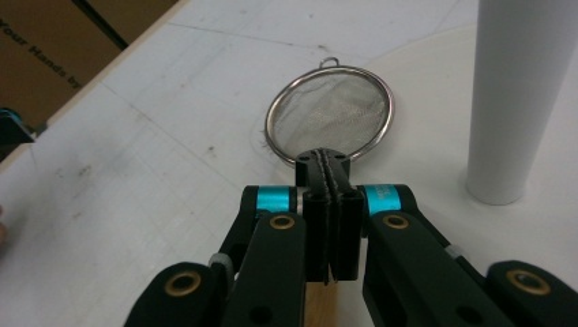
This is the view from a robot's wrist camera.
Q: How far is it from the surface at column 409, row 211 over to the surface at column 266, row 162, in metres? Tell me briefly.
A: Roughly 0.126 m in a straight line.
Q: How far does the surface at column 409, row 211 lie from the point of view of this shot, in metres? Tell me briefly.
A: The surface at column 409, row 211 sits about 0.075 m away.
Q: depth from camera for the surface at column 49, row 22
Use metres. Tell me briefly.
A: The camera is 1.425 m from the surface at column 49, row 22.
